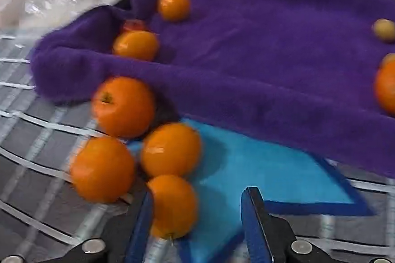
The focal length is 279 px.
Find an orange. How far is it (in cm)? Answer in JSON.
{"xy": [172, 207], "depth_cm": 12.7}
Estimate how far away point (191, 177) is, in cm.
16.3
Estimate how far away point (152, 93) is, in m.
0.183
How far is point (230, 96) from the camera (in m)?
0.163
